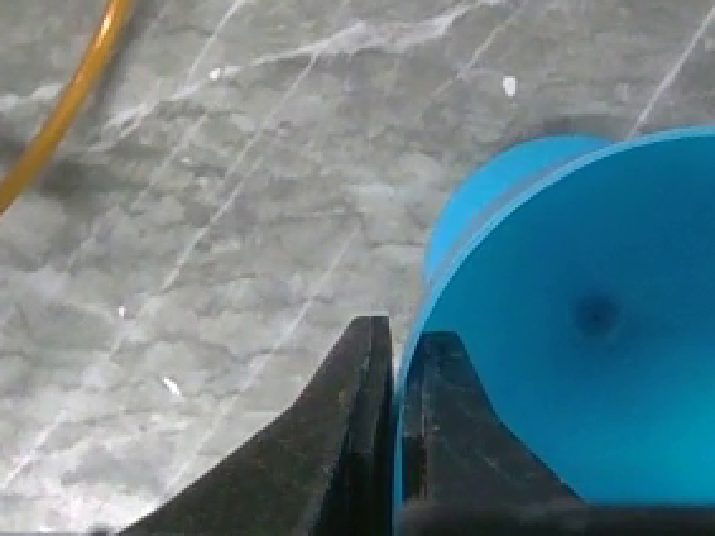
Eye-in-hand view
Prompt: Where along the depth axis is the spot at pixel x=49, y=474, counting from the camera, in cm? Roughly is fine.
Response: I'd say 31 cm.

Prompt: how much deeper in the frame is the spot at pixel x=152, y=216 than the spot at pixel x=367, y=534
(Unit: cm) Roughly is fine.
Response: About 22 cm.

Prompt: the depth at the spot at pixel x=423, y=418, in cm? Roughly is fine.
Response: The camera is 11 cm from the spot at pixel x=423, y=418.

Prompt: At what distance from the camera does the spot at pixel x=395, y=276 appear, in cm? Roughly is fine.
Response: It's 30 cm away.

